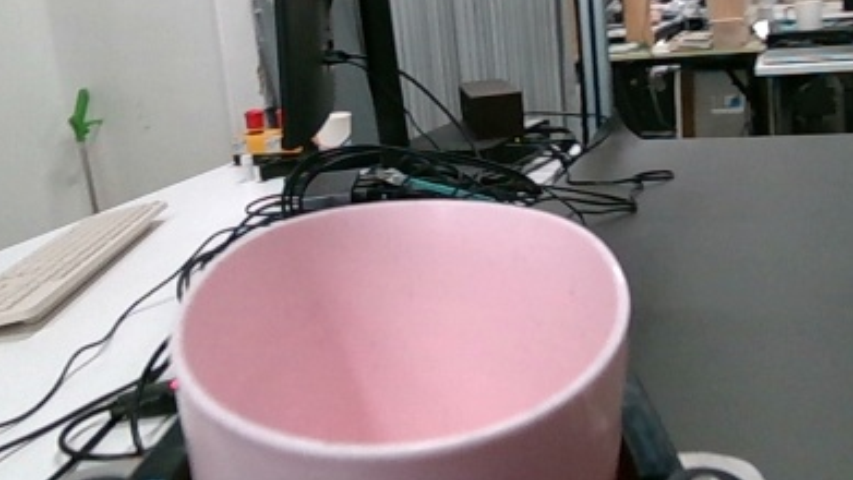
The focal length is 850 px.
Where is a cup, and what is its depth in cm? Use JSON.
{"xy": [402, 365], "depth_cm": 15.5}
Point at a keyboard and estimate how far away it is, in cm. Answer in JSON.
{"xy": [44, 278], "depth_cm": 92.1}
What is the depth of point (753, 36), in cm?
292.8
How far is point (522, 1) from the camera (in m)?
2.689
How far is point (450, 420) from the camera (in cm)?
15.6
